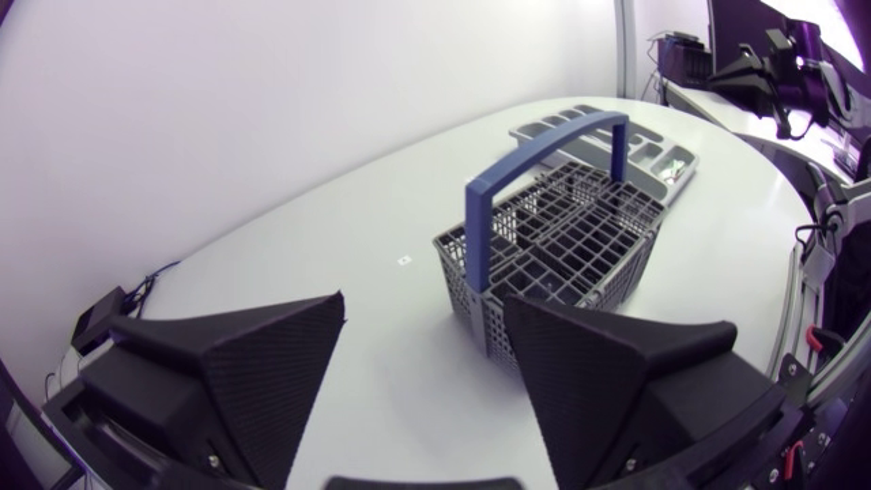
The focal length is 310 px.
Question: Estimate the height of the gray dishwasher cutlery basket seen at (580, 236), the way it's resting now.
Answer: roughly 211 millimetres

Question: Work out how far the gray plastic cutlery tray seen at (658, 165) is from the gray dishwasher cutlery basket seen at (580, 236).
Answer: roughly 390 millimetres

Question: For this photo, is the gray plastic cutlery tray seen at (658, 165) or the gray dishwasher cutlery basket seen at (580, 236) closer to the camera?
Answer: the gray dishwasher cutlery basket

